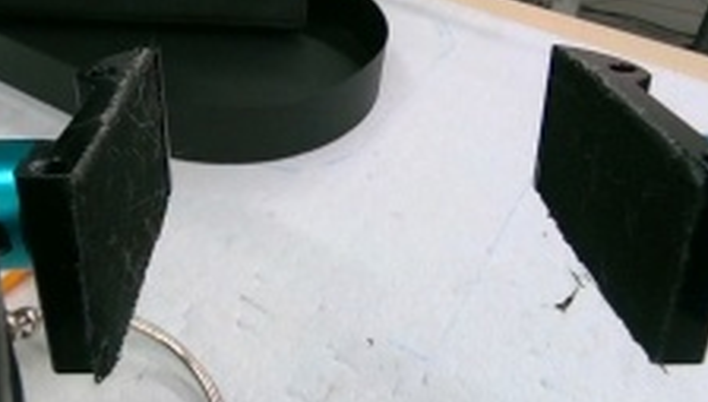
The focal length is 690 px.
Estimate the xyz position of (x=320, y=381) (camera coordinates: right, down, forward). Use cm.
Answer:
(-1.1, 5.5, 21.7)

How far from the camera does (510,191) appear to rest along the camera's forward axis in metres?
0.296

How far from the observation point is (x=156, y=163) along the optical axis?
0.100m

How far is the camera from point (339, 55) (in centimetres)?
36.4

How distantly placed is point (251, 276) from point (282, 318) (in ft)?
0.070

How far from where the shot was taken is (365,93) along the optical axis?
0.310 metres

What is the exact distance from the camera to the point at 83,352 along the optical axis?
7.9 centimetres

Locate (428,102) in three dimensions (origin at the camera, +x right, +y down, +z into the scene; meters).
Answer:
(0.036, -0.049, 0.341)

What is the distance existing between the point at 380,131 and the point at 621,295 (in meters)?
0.231

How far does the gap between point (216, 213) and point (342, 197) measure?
51 millimetres

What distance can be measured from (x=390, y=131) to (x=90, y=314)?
9.85 inches

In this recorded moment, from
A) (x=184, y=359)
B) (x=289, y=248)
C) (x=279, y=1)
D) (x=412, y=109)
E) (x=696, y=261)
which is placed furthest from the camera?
(x=279, y=1)

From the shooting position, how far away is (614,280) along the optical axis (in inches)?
3.69

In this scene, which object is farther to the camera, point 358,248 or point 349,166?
point 349,166

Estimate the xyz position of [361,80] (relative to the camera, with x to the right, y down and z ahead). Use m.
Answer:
(0.003, -0.053, 0.301)

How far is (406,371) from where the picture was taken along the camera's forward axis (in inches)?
8.79

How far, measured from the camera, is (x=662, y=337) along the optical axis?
8.5cm

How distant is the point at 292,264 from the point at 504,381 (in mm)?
81

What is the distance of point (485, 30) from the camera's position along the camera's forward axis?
40.7 cm

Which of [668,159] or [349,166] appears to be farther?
[349,166]

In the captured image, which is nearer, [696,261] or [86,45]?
[696,261]

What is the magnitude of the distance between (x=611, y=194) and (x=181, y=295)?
173mm

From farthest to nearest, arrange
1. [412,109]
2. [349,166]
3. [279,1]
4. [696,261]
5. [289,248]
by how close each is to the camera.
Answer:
1. [279,1]
2. [412,109]
3. [349,166]
4. [289,248]
5. [696,261]
